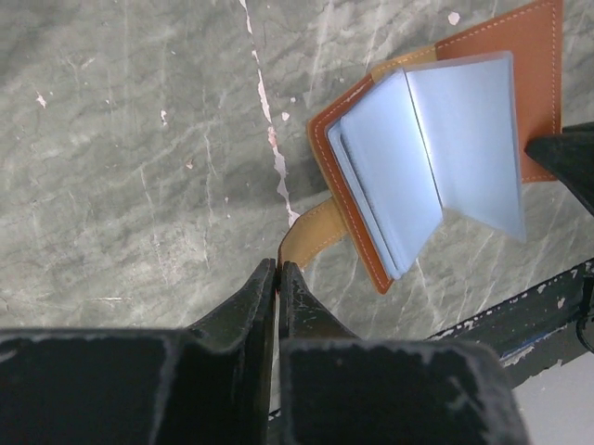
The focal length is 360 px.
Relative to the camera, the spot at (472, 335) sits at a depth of 12.1 inches.
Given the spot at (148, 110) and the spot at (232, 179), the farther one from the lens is the spot at (232, 179).
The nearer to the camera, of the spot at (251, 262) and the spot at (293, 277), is the spot at (293, 277).
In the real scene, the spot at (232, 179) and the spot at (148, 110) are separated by 2.0 inches, point to point.
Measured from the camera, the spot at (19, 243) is 6.4 inches away.
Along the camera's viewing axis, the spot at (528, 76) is 7.4 inches out.
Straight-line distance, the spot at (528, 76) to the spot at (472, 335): 8.4 inches.
